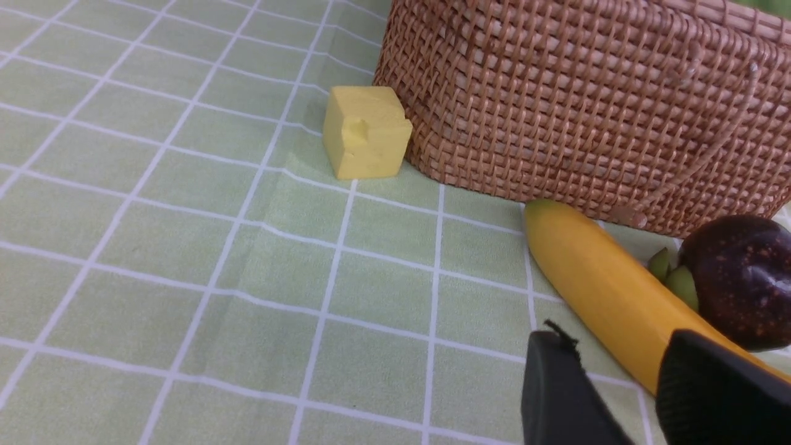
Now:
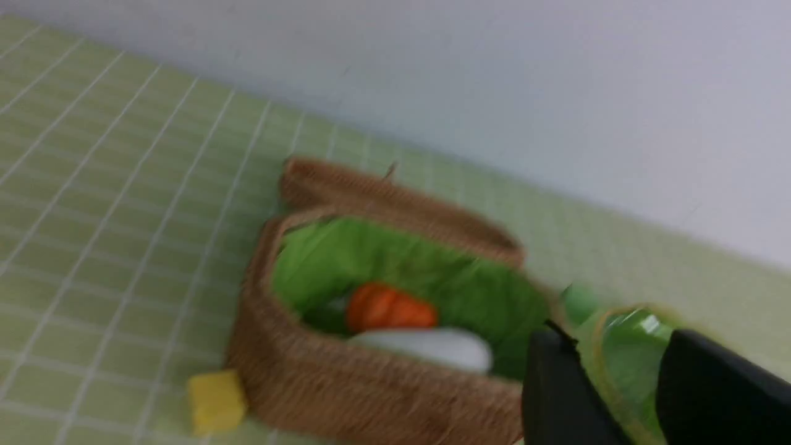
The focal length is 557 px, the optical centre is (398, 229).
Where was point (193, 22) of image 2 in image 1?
out of view
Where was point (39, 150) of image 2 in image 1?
out of view
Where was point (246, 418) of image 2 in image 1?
[404, 164]
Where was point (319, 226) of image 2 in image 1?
out of view
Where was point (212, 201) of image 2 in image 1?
out of view
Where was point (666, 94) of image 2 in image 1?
out of view
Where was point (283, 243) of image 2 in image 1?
out of view
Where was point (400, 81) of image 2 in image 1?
out of view
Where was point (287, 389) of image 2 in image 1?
[474, 89]
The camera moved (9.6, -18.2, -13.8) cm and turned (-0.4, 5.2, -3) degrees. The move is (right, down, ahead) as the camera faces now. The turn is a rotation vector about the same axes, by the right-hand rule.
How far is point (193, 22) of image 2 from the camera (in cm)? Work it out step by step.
Match in image 1: out of view, so can't triangulate
Estimated depth ~ 72.5 cm
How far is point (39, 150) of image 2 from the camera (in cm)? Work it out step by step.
Match in image 1: out of view, so can't triangulate
Estimated depth ~ 54.0 cm
